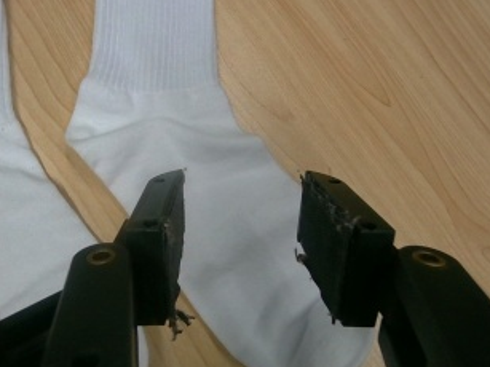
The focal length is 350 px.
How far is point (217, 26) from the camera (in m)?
0.21
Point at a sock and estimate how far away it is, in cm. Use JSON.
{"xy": [154, 125], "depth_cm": 19.0}
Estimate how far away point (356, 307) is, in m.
0.08
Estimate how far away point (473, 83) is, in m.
0.23
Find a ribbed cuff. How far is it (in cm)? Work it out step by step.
Location: (154, 55)
Edge pixels: (94, 42), (214, 42)
Size in the image = 214 − 94 = 120 px
Real size ≈ 6.9 cm
Depth = focal length × real size ÷ size in the image = 350 × 6.9 ÷ 120 = 20.1 cm
